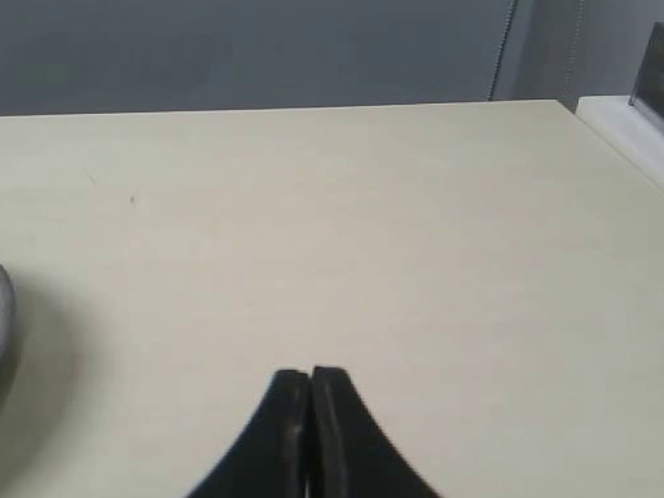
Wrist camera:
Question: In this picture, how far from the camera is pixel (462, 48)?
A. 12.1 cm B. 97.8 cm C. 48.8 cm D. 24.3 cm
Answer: B

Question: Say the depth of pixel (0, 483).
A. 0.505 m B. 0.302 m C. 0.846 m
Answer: B

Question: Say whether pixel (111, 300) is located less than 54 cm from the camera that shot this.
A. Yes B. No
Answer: A

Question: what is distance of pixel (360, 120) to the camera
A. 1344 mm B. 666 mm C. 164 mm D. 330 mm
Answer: B

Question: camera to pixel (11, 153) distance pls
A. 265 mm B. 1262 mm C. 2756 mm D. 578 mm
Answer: D

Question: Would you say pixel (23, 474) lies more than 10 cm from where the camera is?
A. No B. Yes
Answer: B

